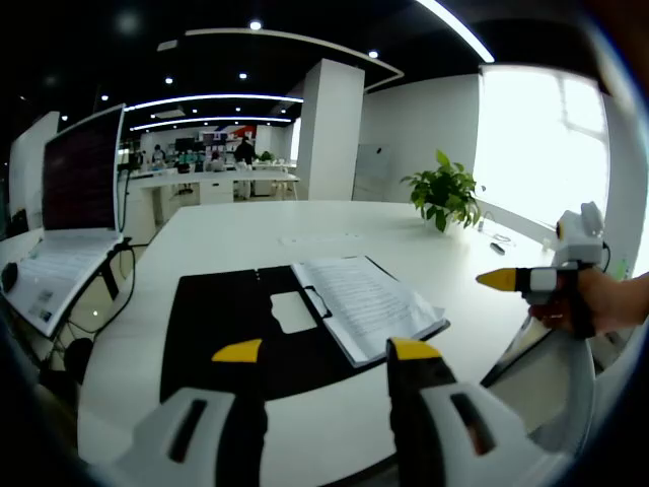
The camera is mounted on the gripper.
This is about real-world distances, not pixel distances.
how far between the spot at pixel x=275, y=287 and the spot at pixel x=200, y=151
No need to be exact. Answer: 584 centimetres
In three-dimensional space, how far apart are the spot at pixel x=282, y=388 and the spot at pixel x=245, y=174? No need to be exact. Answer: 300 centimetres
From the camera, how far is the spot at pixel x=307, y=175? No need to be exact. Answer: 292 centimetres
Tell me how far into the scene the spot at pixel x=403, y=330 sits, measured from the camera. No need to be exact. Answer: 32 centimetres
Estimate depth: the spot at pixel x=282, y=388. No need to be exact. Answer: 22 centimetres
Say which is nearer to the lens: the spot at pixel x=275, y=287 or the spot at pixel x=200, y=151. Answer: The spot at pixel x=275, y=287
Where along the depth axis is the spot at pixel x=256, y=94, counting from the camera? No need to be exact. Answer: 399 centimetres
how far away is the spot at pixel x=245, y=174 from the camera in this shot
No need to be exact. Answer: 276 centimetres
